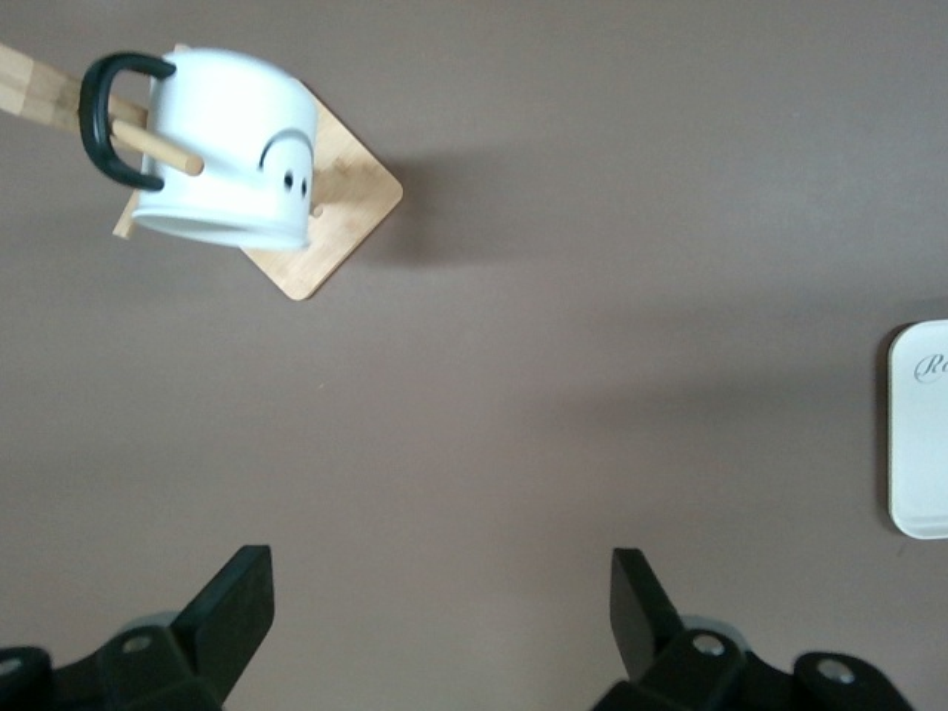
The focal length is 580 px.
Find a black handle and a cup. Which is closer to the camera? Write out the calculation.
Black handle: pixel (97, 82), depth ≈ 25.5 cm
Cup: pixel (222, 104), depth ≈ 28.7 cm
Depths: 25.5 < 28.7
Closer: black handle
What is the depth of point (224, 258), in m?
0.593
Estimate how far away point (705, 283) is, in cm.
56.4
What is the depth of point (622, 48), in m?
0.538
